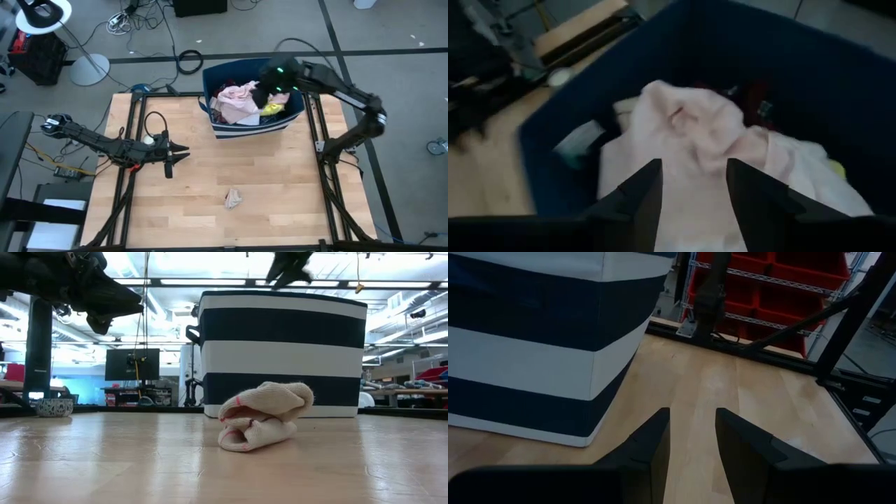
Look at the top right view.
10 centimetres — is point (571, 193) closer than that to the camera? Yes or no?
no
